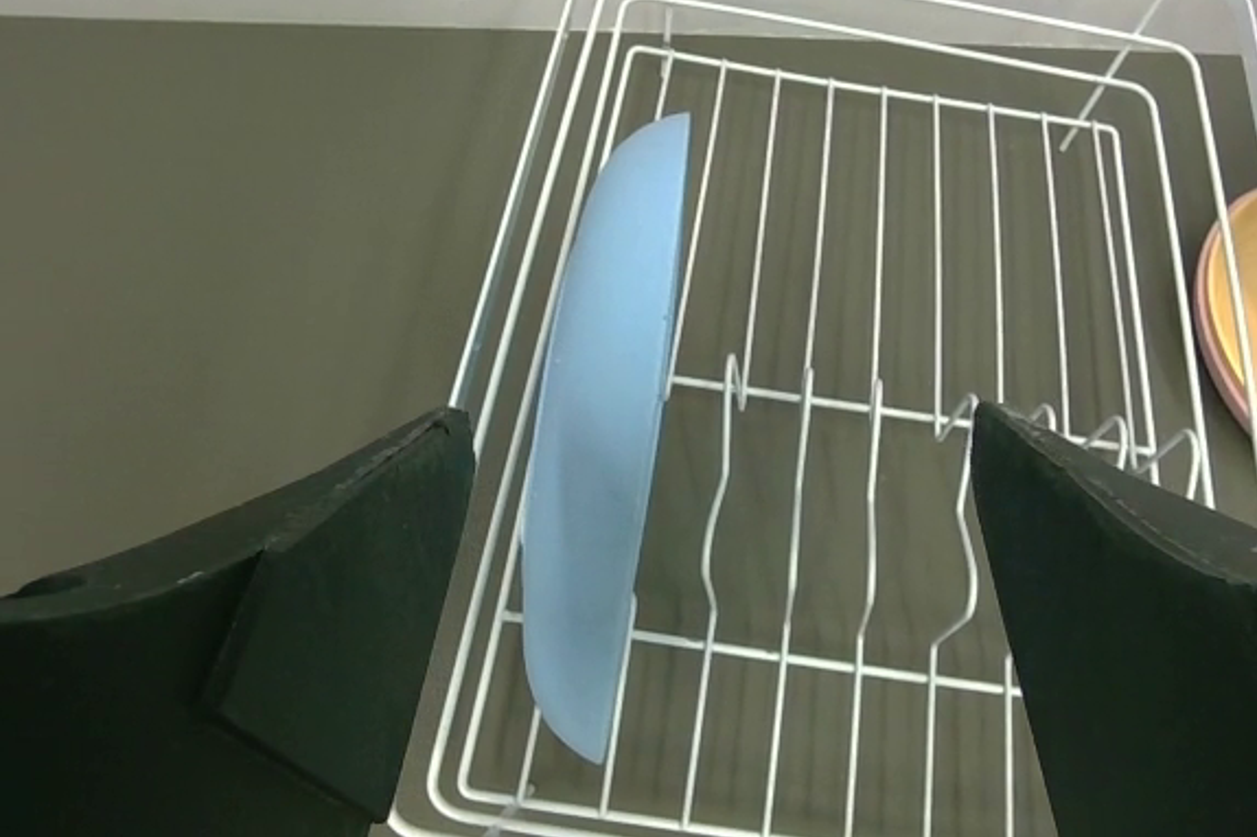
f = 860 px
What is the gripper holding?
nothing

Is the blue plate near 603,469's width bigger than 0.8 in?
Yes

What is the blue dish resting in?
a white wire rack

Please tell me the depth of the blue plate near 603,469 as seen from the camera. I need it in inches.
Approximately 8 in

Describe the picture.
Two dark gripper fingers are open over a white wire dish rack with a blue plate standing in its left side, and part of a yellowish dish with a pink rim shows at the right edge.

